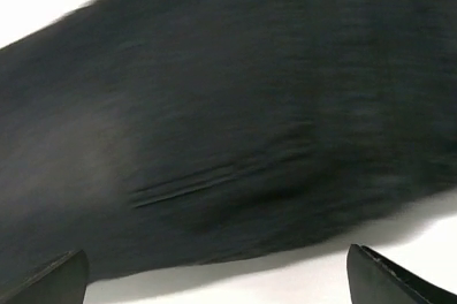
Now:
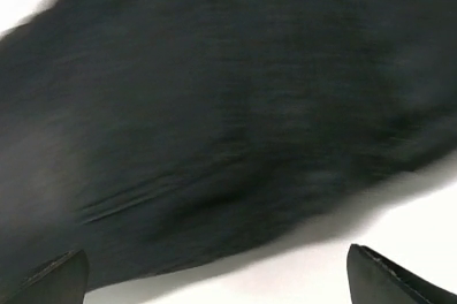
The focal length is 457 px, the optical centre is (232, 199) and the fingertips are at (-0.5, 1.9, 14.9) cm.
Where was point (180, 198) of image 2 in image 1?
[236, 190]
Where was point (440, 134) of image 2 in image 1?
out of view
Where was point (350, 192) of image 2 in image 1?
[412, 199]
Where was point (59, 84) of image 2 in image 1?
[118, 67]
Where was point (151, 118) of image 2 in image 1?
[207, 108]
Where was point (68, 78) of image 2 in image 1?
[128, 62]
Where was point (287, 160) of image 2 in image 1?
[354, 161]
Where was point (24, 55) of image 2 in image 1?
[85, 36]
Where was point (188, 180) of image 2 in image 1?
[247, 172]
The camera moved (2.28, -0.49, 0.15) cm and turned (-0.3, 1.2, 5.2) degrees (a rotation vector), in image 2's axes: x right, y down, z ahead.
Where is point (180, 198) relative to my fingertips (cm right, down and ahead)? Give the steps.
Match in image 1: (236, 190)
Lens distortion: small
With the camera's turn undone = (236, 190) rotated by (0.3, -1.2, -5.2) degrees = (226, 188)
Parallax in x = 226 - 180 = 46 px
Pixels from centre = 226 - 232 = -6 px
Depth = (focal length × move right - pixels from centre × move ahead) / parallax = (457 × 2.28 - (-6) × 0.15) / 46 = (1041.96 - (-0.9)) / 46 = 1042.86 / 46 = 22.7 cm
Right of the camera = (x - centre x) × depth / focal length = (180 - 232) × 22.7 / 457 = -2.6 cm
Down from the camera = (y - centre y) × depth / focal length = (198 - 199) × 22.7 / 457 = 0.0 cm
Offset = (right, down, depth) - fingertips = (-2.6, 0.0, 22.7) - (-0.5, 1.9, 14.9) = (-2.1, -1.9, 7.8) cm
Is that point where the fingertips would close? no
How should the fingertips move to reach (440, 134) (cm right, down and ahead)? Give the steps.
Match in image 1: out of view, so can't triangulate
Depth ≈ 18.2 cm
Right of the camera = (x - centre x) × depth / focal length = (440 - 232) × 18.2 / 457 = 8.3 cm
Down from the camera = (y - centre y) × depth / focal length = (134 - 199) × 18.2 / 457 = -2.6 cm
Offset = (right, down, depth) - fingertips = (8.3, -2.6, 18.2) - (-0.5, 1.9, 14.9) = (8.8, -4.5, 3.3) cm
Is that point where the fingertips would close? no
